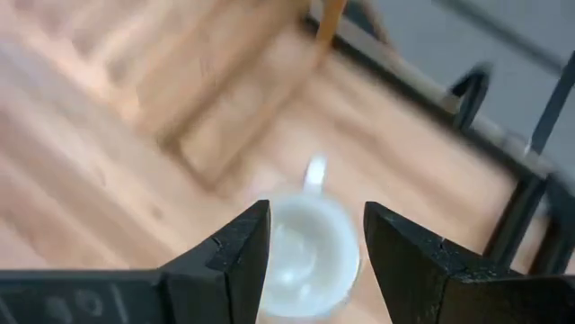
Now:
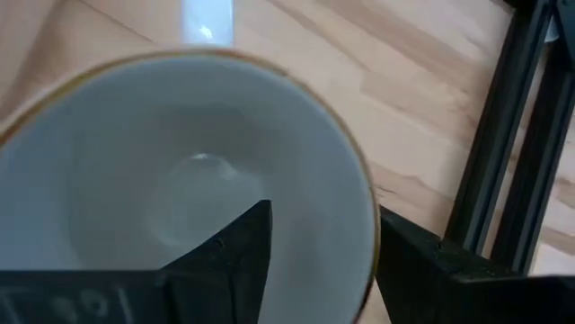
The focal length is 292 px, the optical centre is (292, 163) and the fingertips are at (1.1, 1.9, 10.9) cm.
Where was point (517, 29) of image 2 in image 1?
[514, 198]
